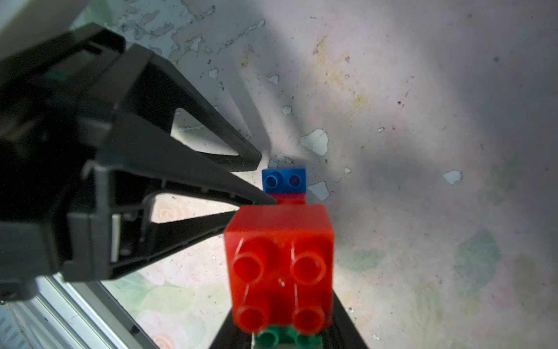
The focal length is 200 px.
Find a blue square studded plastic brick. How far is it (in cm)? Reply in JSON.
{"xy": [282, 181], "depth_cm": 13.9}
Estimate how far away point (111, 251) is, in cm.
7.2
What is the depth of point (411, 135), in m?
0.142
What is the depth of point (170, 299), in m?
0.190
